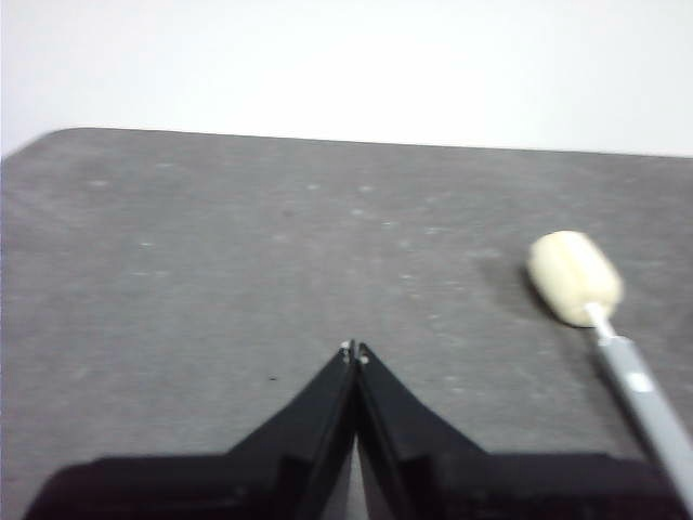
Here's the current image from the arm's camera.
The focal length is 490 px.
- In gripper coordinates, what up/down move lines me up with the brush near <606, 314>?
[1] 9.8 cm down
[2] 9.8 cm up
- 1
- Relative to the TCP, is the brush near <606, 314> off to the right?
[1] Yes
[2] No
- 1
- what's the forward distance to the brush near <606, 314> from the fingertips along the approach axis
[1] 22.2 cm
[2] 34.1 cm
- 1
